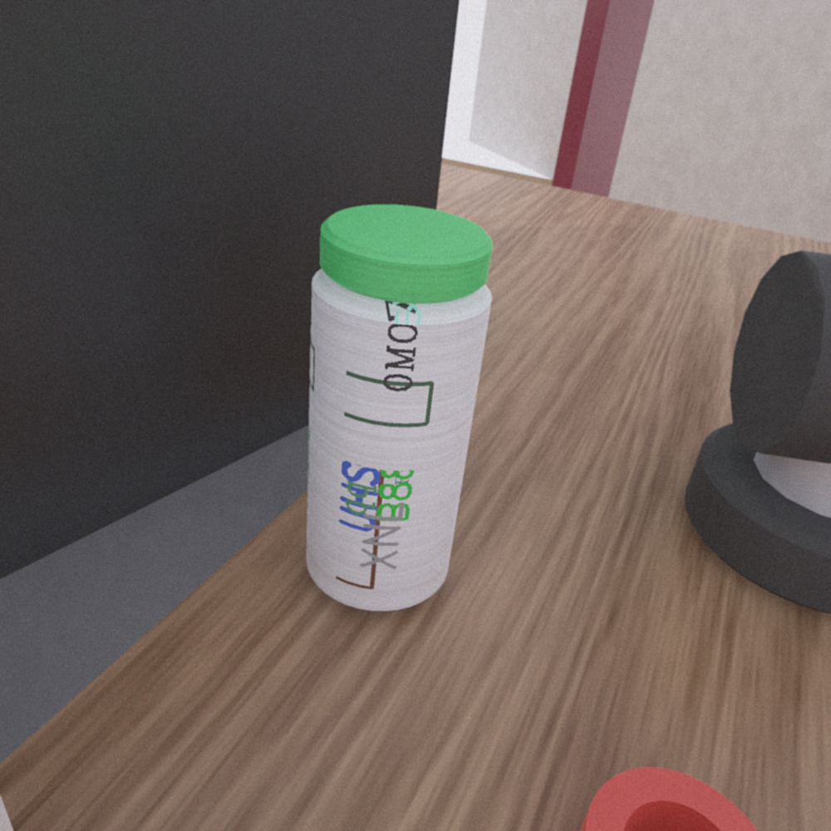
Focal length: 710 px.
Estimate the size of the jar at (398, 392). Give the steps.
True size ~ 15.0 cm
Endpoints: (394, 609), (403, 205)
Apparent size = sqrt((403 - 394)**2 + (609 - 205)**2) = 404 px
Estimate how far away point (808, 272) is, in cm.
28.3
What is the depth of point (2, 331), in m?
0.242
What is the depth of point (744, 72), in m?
3.217
